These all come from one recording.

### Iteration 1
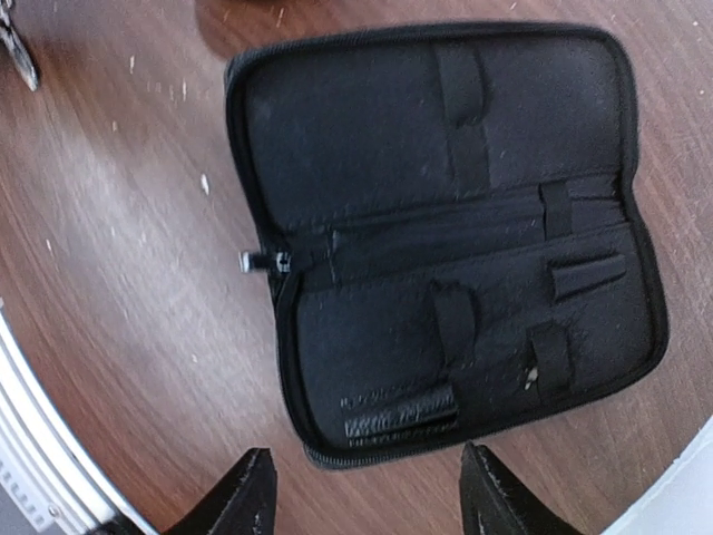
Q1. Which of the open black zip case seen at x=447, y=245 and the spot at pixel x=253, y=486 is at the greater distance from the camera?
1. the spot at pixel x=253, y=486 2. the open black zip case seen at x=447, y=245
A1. 2


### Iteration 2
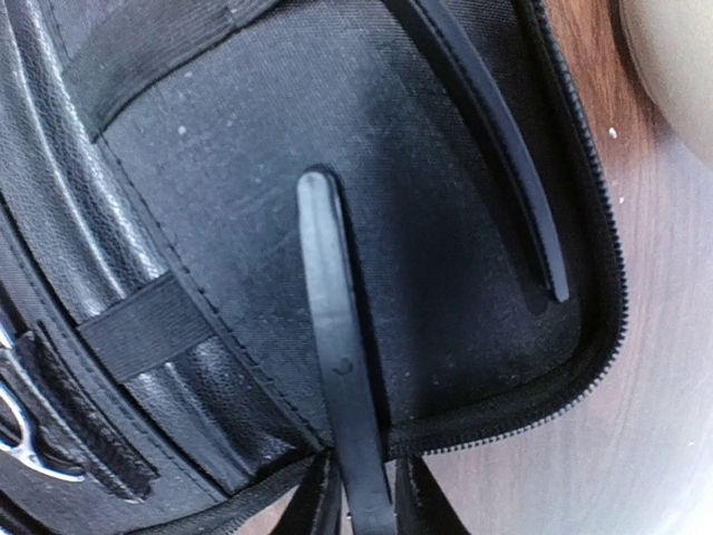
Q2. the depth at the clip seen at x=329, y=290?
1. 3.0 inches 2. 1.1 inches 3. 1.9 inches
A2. 1

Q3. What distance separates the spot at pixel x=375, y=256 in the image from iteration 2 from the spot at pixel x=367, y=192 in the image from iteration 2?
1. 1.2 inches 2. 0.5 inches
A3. 2

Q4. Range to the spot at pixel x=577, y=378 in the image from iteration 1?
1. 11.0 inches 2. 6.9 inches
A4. 2

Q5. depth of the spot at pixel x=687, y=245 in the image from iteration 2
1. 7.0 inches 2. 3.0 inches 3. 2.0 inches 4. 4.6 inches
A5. 4

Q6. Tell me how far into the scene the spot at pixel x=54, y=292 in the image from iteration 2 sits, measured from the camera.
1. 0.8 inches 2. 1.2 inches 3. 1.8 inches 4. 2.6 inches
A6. 4

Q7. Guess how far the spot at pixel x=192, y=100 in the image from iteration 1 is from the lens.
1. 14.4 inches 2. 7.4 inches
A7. 2

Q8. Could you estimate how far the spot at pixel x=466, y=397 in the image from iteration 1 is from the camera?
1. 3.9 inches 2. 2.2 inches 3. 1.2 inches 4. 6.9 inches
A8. 4

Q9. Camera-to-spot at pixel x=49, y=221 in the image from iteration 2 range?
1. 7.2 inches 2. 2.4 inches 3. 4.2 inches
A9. 2

